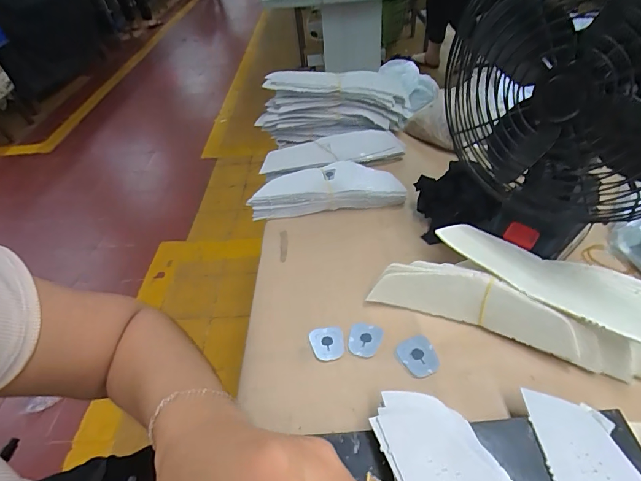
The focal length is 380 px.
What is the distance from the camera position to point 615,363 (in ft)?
1.06

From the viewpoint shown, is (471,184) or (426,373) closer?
(426,373)

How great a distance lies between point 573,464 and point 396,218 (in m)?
0.31

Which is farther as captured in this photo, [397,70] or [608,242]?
[397,70]

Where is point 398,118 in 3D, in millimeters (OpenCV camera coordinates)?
(128, -200, 620)

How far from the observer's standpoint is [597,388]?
0.33m

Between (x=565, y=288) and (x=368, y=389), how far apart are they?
20.2cm

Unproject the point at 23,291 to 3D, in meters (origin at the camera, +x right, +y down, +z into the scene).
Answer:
(-0.182, 0.031, 0.233)

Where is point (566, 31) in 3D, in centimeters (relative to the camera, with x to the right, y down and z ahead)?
(16.9, -14.4, 26.1)

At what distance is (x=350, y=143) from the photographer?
1.903ft

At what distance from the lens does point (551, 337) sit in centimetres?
34.2

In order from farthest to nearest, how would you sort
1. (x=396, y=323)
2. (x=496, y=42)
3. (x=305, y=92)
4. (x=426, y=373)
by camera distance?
(x=305, y=92), (x=396, y=323), (x=426, y=373), (x=496, y=42)

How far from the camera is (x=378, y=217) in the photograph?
0.50 metres

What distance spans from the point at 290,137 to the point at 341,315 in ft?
1.19

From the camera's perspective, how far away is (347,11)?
1.82 meters

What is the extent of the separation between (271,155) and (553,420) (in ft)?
1.53

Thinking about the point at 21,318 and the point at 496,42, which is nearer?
the point at 21,318

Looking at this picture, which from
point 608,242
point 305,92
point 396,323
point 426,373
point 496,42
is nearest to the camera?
point 496,42

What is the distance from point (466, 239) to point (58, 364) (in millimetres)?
363

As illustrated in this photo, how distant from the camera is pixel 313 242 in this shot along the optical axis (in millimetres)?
490

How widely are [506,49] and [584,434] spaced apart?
294 millimetres

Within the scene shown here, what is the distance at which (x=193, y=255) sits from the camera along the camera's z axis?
5.055 ft

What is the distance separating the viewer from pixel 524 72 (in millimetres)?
294
